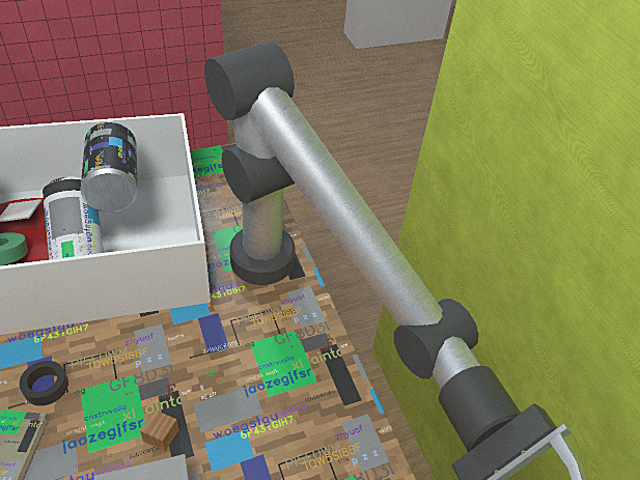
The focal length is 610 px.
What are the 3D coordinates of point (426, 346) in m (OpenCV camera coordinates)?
(0.120, 0.120, 0.684)

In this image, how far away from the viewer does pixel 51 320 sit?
78.4 cm

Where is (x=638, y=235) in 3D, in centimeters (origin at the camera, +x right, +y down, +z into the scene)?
(40.4, -0.5, 75.6)

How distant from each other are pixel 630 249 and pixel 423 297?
0.296 metres

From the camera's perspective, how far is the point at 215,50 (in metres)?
1.219

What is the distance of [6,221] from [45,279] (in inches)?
8.46

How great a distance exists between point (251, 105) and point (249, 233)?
7.85 inches

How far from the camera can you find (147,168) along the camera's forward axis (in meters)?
0.967

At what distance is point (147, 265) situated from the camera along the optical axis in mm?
752

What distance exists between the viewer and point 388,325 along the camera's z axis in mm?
1653

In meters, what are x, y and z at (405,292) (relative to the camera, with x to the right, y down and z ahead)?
(0.097, 0.060, 0.696)

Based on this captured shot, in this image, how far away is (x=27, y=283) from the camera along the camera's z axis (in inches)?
28.58

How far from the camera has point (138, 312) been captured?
2.670ft

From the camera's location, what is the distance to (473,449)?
2.057 feet

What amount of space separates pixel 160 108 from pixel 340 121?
1383 mm

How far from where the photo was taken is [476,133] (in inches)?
41.40

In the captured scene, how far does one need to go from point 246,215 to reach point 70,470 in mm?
349
